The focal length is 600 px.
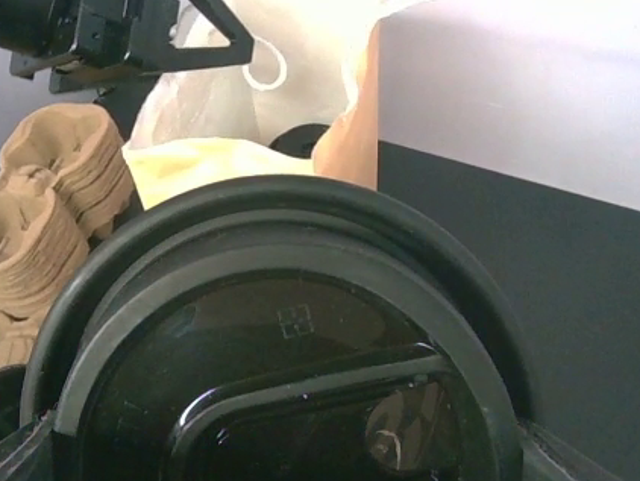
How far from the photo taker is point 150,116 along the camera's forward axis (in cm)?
33.7

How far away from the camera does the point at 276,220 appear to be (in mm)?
93

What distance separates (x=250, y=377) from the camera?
88mm

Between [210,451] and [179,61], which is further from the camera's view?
[179,61]

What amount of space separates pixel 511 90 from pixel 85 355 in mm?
580

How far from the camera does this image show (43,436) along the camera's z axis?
0.251ft

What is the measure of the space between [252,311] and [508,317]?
0.042 meters

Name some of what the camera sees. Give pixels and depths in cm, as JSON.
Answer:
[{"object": "lidded cup", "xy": [284, 463], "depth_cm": 8.9}]

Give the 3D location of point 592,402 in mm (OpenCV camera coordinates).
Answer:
(215, 129, 490)

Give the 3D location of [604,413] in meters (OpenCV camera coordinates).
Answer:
(0.222, 0.136, 0.484)

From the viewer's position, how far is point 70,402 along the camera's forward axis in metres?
0.081

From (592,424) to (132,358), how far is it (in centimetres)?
47.6

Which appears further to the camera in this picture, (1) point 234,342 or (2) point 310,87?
(2) point 310,87

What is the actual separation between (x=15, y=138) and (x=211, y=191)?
1.848 ft

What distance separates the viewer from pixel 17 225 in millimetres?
544

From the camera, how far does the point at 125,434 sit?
8.5 cm

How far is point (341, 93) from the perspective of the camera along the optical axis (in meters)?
0.505

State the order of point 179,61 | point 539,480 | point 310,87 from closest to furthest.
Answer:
point 539,480 → point 179,61 → point 310,87
